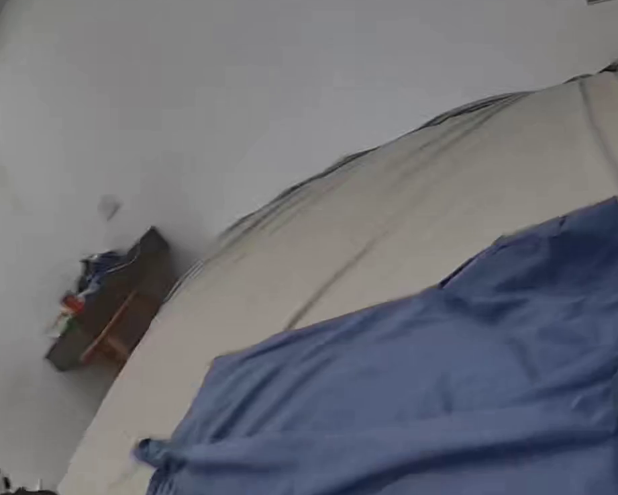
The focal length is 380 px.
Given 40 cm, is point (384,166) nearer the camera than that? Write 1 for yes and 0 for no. 0
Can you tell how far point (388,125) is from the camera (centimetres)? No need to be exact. I'd estimate 120 cm.
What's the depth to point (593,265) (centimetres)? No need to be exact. Depth: 28 cm.
